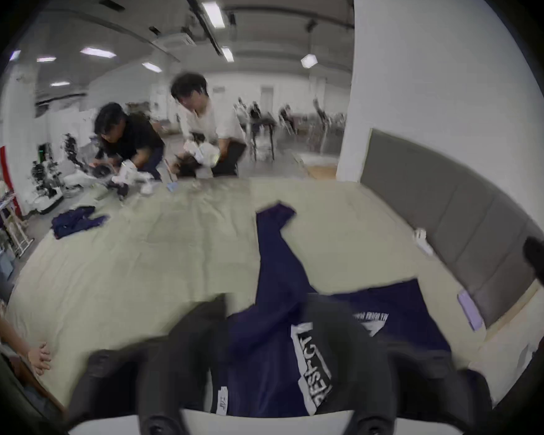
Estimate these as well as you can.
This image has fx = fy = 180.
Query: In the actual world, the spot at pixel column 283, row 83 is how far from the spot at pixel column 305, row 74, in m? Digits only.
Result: 1.14
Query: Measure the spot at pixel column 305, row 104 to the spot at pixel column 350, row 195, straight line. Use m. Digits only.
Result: 8.07
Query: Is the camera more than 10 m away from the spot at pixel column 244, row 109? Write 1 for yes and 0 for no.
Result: 0
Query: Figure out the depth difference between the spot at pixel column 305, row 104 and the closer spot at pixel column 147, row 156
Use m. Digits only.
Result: 5.99
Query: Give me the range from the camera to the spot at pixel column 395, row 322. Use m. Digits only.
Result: 0.30
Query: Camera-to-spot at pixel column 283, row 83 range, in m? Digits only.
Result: 6.42
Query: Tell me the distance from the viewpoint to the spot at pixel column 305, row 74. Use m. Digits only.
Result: 6.24
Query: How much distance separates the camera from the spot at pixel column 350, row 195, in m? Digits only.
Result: 0.89
